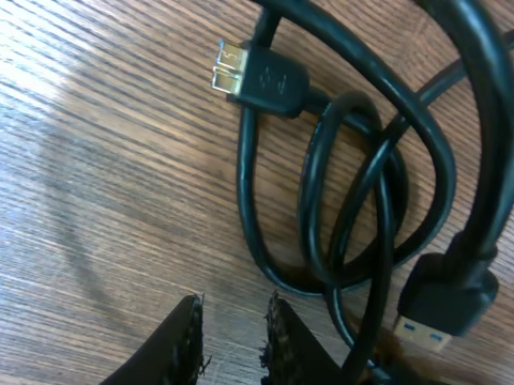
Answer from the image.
Q1. From end to end, how long is the plug at column 263, row 80? A rough figure will do.
A1. 0.03 metres end to end.

Q2. How far from the camera would you say the plug at column 263, row 80 is? A rough figure will do.
A2. 0.10 metres or so.

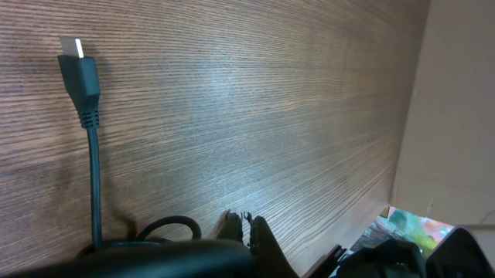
Q3. How far from the camera would you say the plug at column 78, row 66 is? A rough figure will do.
A3. 0.13 metres or so.

